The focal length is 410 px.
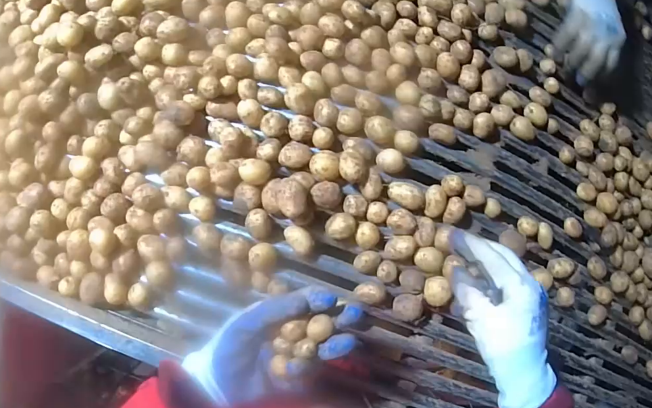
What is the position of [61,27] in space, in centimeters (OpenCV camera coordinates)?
(-29.7, -23.5, 38.3)

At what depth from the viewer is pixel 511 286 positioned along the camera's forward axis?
0.310 metres

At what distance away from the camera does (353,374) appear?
0.476m

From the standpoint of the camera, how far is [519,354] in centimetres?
29.5

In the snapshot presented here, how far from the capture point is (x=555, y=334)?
50.4 centimetres

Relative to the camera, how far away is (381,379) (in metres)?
0.490

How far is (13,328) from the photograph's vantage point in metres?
0.657

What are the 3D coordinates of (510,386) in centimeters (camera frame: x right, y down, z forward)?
(16.4, 14.2, 29.6)

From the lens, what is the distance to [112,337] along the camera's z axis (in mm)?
395

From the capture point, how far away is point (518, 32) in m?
0.516

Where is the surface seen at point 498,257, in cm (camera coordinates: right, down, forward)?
(15.2, 3.9, 33.0)

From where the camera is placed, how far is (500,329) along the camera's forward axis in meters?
0.311
